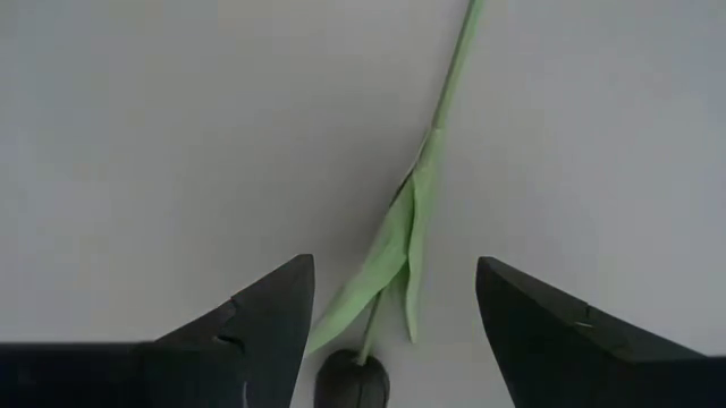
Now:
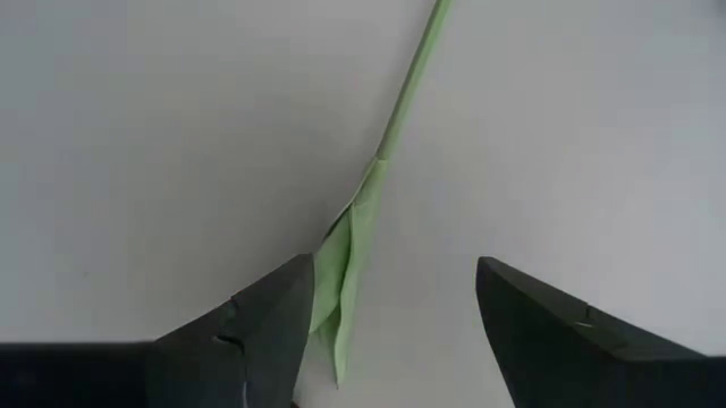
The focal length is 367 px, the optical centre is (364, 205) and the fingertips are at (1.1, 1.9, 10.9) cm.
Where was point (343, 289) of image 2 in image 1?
[410, 249]
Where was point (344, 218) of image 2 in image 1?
[407, 181]
